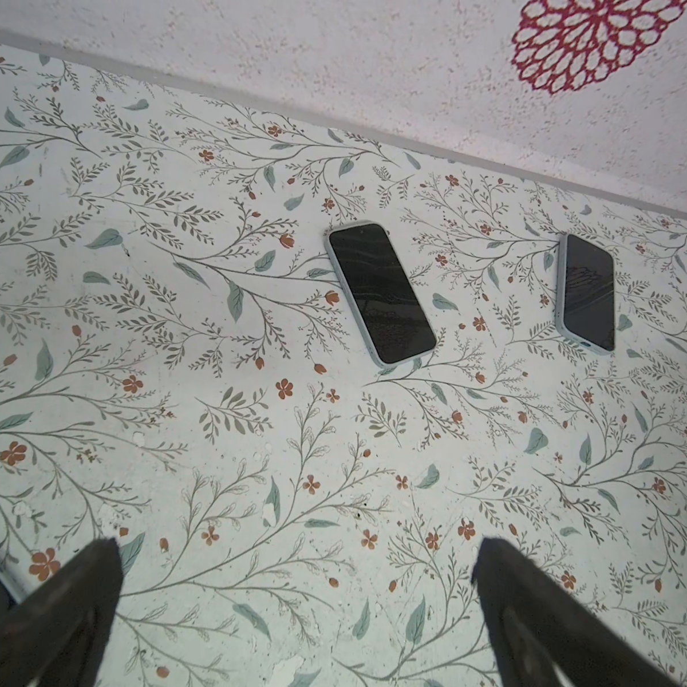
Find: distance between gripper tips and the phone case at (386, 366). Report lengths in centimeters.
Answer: 29.4
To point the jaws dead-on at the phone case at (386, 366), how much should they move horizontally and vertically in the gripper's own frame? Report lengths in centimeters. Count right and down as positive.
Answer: (8.9, 10.1)
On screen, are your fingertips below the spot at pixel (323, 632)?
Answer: no
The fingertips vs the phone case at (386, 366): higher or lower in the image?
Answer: lower
